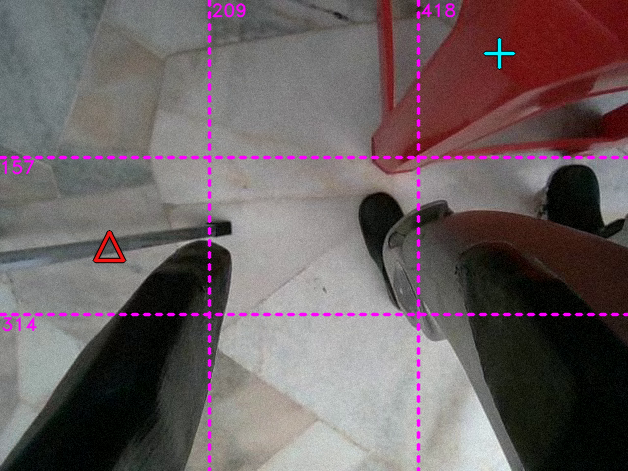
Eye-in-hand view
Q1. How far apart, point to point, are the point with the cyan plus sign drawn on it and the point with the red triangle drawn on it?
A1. approx. 18.2 inches

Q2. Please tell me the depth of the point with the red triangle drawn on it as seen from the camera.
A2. approx. 19.0 inches

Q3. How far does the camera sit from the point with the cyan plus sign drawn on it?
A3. approx. 7.7 inches

